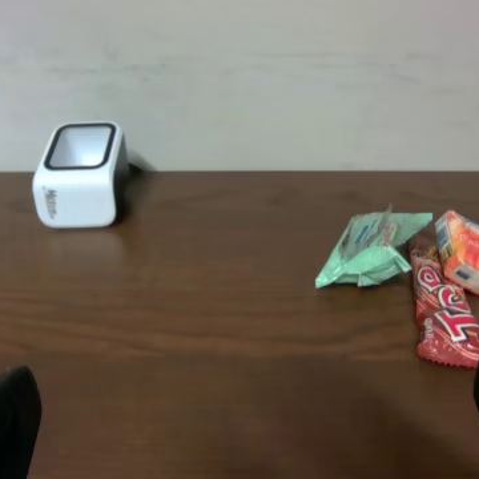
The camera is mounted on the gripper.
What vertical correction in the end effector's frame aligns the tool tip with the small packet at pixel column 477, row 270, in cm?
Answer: 10.0 centimeters down
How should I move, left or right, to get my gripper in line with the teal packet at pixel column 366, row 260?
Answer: right
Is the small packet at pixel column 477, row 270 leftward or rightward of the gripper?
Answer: right
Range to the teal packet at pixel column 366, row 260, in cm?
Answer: ~36.8 centimeters
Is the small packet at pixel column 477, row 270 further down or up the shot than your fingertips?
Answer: up
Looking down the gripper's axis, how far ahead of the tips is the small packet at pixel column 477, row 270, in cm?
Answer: ~24.0 centimeters
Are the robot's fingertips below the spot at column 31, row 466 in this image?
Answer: no
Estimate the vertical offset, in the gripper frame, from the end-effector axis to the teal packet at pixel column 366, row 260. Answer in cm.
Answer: 9.9 centimeters down
